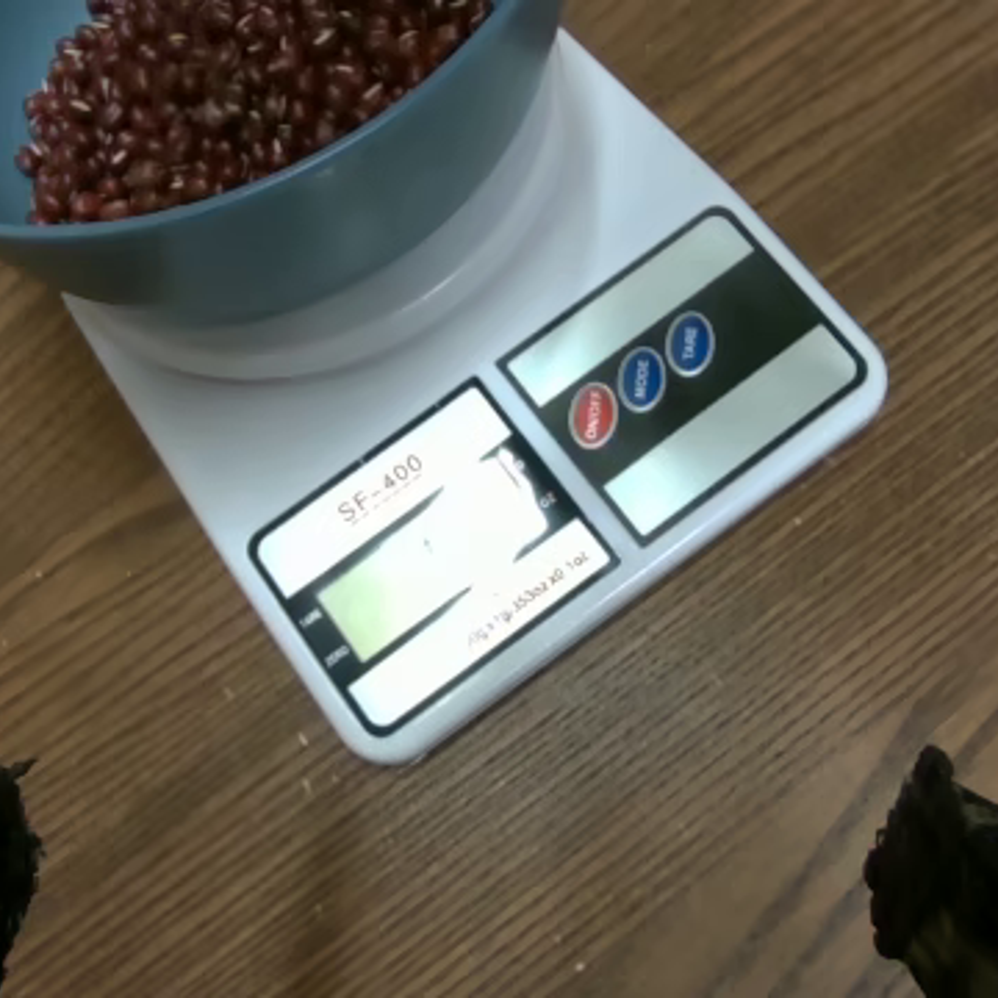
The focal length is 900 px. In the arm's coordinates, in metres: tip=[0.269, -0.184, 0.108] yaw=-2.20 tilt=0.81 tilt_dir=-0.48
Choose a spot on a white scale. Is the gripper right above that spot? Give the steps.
White scale: at (464, 444)
Spot straight below the gripper: (548, 822)
Gap right in the picture ~ -0.016 m
Gap up in the picture ~ 0.083 m
Picture right, in the arm's axes = (cos(yaw), sin(yaw)) = (cos(-2.20), sin(-2.20)) = (-0.589, -0.808)
Picture up, in the arm's axes = (-sin(yaw), cos(yaw)) = (0.808, -0.589)
Move = gap right * picture right + gap up * picture up = -0.016 * (-0.589, -0.808) + 0.083 * (0.808, -0.589) = (0.076, -0.036) m
Target = tip + move = (0.269, -0.184) + (0.076, -0.036) = (0.345, -0.220) m
Length of the move = sqrt(0.076**2 + (-0.036)**2) = 0.084 m
Lined up (within 0.02 m)? 0.084 >= 0.02, so no
